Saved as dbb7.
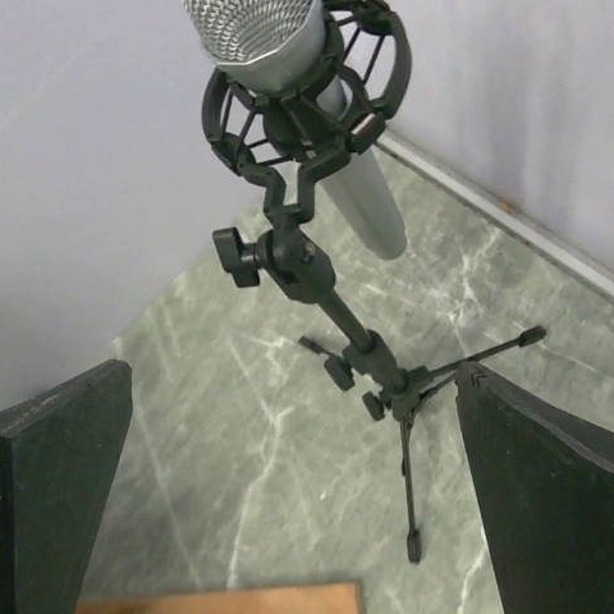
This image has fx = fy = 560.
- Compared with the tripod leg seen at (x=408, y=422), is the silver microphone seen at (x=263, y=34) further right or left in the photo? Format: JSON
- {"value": "left"}
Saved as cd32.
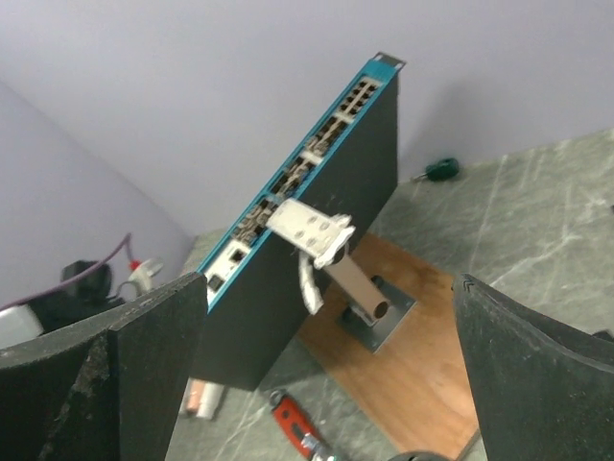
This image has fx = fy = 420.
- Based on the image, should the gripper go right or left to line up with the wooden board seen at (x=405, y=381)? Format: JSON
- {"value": "right"}
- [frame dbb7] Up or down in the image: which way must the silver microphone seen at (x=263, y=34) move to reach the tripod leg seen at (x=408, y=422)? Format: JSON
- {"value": "down"}
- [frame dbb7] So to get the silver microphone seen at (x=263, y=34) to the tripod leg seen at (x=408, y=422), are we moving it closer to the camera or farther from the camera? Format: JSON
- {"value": "farther"}
